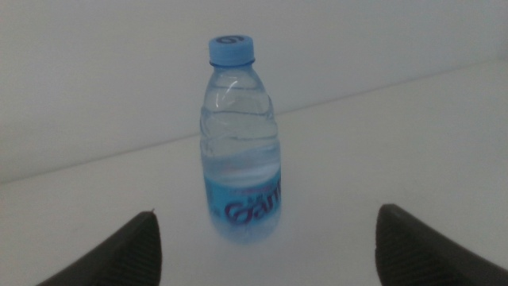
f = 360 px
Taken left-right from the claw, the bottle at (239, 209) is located 0.017 meters left.
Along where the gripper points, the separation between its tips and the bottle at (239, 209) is 0.158 meters.
